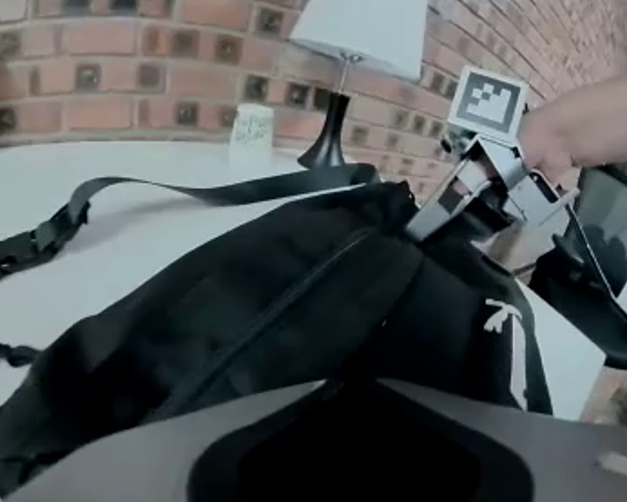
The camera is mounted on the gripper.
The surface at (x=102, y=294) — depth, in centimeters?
About 16.0 cm from the camera.

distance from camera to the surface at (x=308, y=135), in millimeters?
549 mm.

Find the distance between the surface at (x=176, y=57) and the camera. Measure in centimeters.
Looks like 36.9 cm.

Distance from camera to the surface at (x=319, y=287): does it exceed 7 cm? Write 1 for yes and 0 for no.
1

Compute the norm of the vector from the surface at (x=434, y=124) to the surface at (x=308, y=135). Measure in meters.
Around 0.370 m.

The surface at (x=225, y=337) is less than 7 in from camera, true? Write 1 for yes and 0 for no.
1

